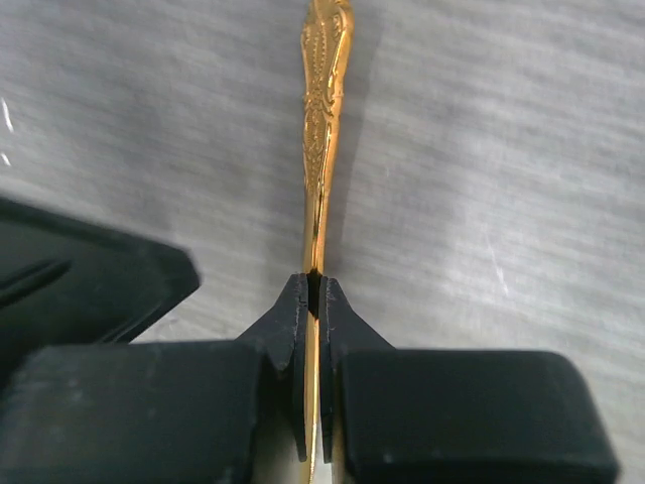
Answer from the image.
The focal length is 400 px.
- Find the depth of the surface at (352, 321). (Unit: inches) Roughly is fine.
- 4 inches
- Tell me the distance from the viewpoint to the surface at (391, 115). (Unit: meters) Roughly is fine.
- 0.14 meters
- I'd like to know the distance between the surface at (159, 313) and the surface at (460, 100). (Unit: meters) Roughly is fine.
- 0.12 meters
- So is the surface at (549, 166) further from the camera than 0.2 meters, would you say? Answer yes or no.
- No
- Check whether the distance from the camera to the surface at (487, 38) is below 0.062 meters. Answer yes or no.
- No
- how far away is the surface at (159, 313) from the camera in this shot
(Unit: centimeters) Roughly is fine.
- 10 centimeters
